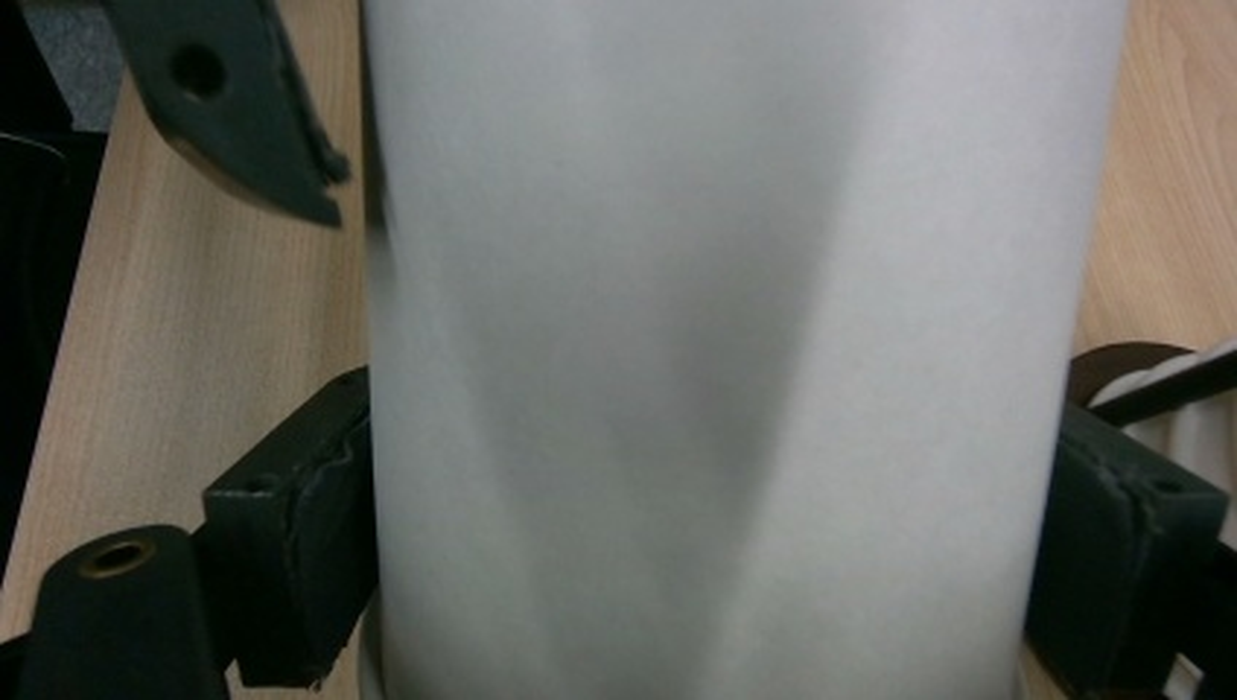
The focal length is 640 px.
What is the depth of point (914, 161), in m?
0.048
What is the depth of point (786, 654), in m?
0.058
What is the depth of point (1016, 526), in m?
0.061
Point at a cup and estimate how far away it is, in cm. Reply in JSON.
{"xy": [716, 290], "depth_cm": 5.1}
